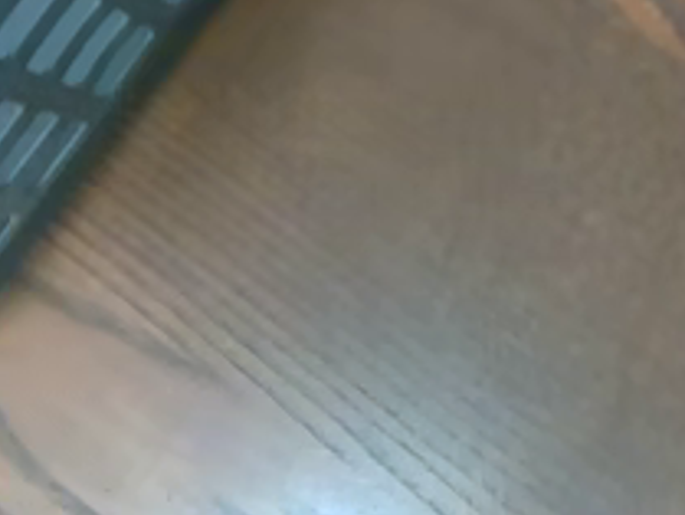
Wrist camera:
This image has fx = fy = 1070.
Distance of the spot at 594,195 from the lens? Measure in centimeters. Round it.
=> Roughly 36 cm.
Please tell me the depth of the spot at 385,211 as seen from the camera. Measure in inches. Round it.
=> It's roughly 15 in from the lens.
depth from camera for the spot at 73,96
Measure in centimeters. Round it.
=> It's about 34 cm away.
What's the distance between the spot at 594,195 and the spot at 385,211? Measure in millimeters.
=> I get 74 mm.
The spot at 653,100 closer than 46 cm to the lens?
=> Yes
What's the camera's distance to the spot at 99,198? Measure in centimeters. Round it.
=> Roughly 40 cm from the viewpoint.
